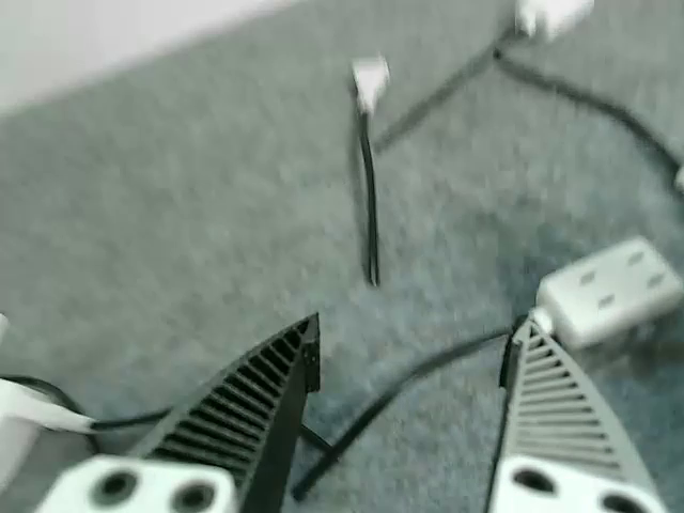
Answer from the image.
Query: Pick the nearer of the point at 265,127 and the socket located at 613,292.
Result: the socket located at 613,292
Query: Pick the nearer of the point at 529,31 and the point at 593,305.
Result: the point at 593,305
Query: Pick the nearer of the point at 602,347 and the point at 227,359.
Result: the point at 602,347
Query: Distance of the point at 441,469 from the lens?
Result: about 19 cm
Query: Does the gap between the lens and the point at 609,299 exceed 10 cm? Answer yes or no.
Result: yes
